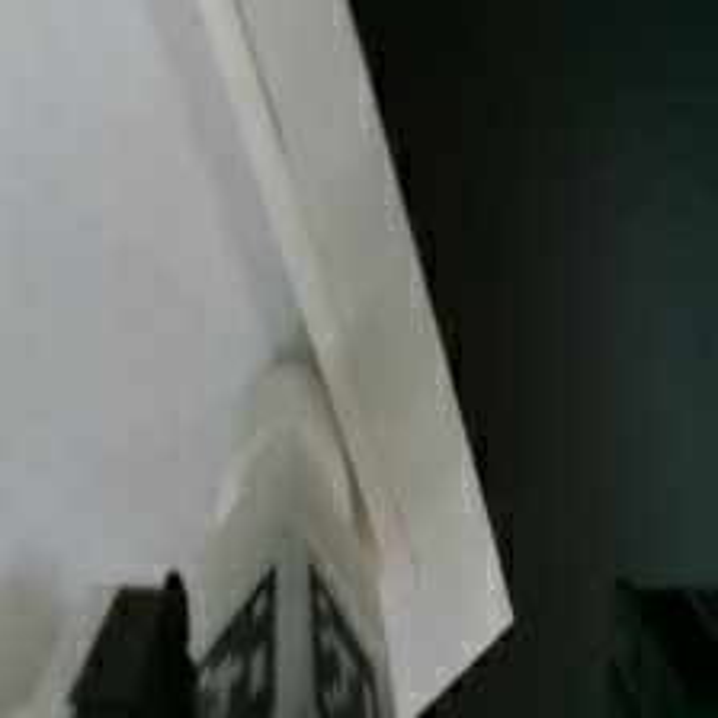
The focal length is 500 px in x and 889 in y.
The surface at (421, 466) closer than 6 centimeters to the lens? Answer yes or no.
no
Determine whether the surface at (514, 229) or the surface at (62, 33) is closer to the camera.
surface at (62, 33)
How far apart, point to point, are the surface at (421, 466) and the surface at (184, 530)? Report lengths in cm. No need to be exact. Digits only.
7
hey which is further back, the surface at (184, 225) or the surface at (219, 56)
surface at (184, 225)
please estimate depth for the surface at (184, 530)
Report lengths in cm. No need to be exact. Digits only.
15
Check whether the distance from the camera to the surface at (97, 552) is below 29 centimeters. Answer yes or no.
yes
